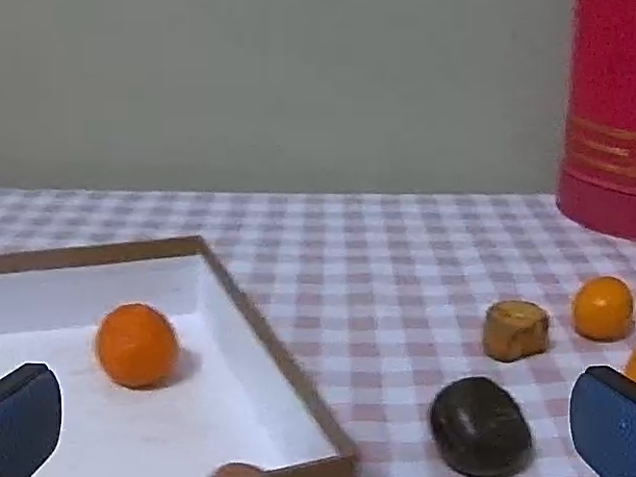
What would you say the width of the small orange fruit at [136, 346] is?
3.8 cm
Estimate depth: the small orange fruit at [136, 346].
33.5 cm
